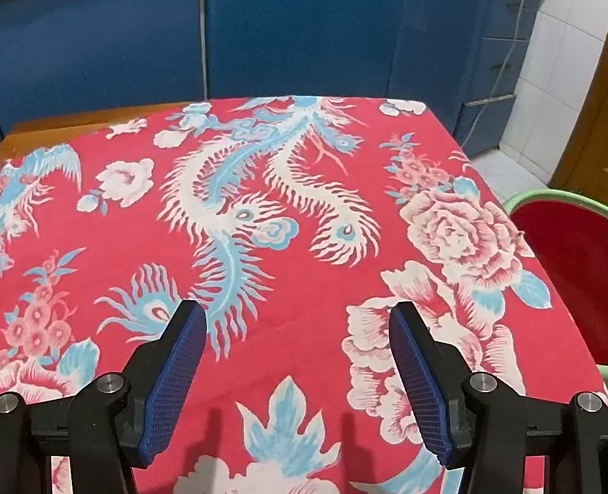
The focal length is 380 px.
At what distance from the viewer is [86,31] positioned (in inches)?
17.14

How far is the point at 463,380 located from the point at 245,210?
0.247 m

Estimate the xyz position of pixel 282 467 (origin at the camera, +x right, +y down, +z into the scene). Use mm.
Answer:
(-11, 117, 175)

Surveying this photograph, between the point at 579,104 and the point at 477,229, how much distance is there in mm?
1266

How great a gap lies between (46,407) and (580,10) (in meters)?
1.566

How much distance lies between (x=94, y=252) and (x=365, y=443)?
0.233m

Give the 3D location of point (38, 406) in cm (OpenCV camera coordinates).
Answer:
(-6.2, 4.0, 6.8)

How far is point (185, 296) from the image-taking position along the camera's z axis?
24.5 centimetres

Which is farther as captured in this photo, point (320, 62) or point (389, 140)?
point (320, 62)

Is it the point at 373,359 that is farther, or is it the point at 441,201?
the point at 441,201

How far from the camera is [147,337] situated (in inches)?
8.68

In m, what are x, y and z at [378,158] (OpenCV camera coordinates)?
(0.075, -0.088, 0.365)

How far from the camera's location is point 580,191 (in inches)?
47.04

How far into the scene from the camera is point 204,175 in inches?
13.14

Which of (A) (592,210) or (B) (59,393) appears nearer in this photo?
(B) (59,393)

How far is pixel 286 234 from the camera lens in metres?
0.290

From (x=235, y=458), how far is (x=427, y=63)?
3.298 feet

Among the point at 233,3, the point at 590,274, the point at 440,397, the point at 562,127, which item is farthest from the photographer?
the point at 562,127

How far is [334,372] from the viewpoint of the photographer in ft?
0.707

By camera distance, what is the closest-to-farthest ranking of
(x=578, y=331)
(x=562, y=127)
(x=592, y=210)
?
(x=578, y=331) → (x=592, y=210) → (x=562, y=127)

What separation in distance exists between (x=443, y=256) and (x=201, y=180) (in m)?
0.216

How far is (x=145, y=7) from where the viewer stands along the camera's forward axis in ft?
1.521

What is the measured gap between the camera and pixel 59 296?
0.233 meters
